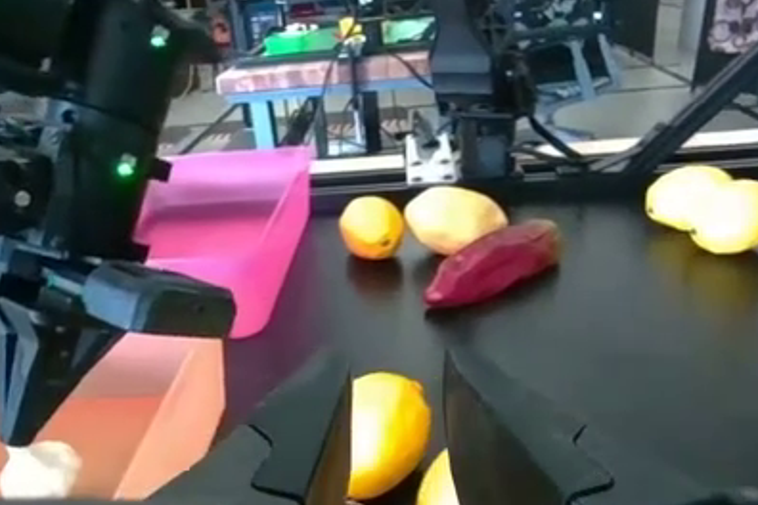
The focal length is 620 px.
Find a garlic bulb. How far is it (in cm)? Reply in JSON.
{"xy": [39, 471], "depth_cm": 29.9}
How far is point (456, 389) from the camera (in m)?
0.094
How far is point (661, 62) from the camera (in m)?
3.804
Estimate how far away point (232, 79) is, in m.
1.639
